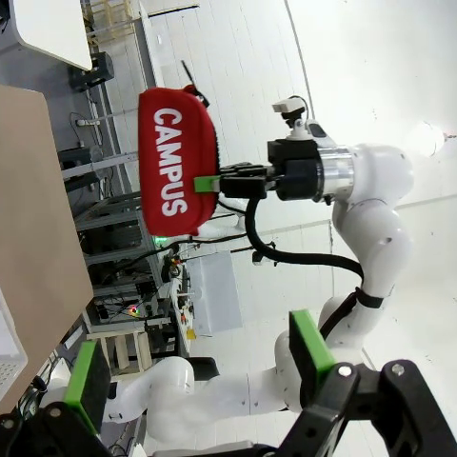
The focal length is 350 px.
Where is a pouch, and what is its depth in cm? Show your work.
Pixel: (179, 160)
Edge pixels: (174, 89), (182, 234)
Apparent span = sqrt((182 - 174)**2 + (234 - 89)**2) = 145 px
Actual span ~ 20.2 cm
Depth = focal length * actual span / apparent span = 350 * 20.2 / 145 = 48.8 cm
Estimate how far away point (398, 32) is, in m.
3.305
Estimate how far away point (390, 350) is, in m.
3.262
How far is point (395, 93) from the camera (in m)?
3.579
